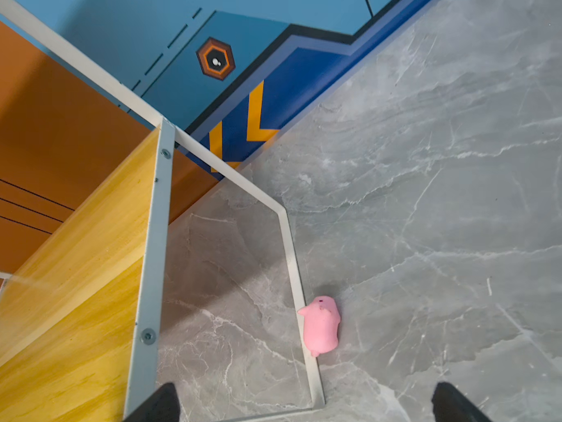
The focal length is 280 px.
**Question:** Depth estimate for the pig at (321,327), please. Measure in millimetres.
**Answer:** Somewhere near 234 millimetres.

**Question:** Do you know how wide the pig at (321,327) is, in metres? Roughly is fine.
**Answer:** Probably around 0.03 metres.

